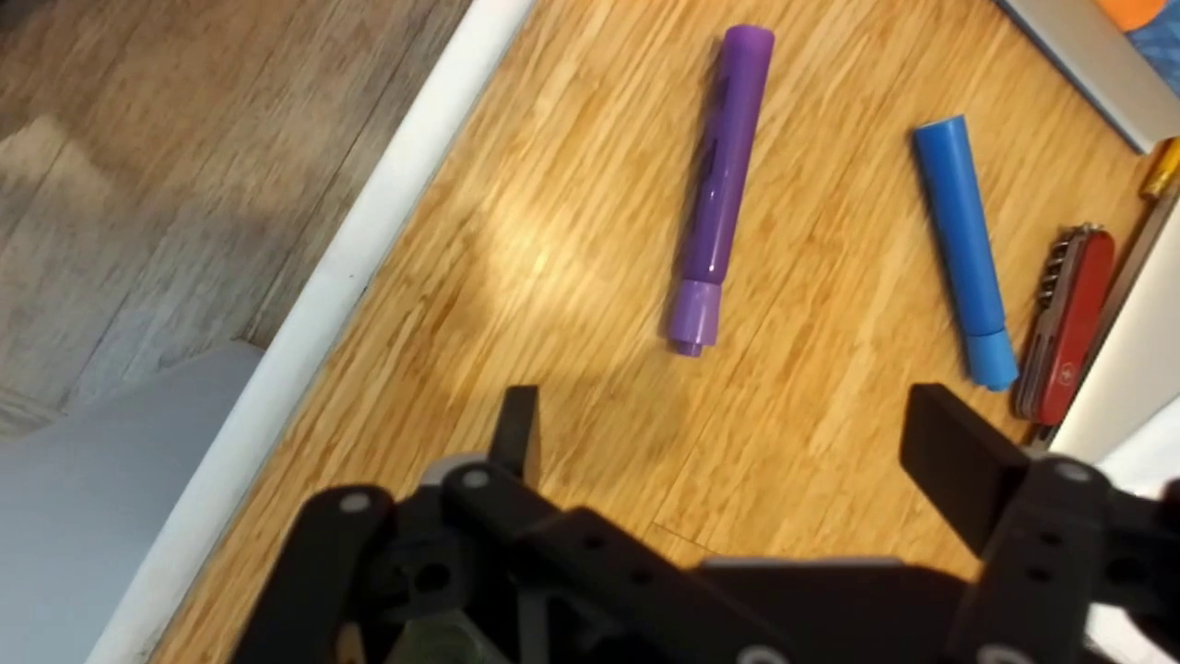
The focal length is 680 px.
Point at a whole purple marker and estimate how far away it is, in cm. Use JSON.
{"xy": [724, 174], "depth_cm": 24.7}
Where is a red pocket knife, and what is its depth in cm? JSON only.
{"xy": [1073, 323], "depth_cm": 30.6}
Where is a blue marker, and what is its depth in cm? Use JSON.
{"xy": [963, 241], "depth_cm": 28.5}
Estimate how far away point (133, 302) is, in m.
0.899
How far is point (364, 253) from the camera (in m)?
0.239
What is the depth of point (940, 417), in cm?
14.2
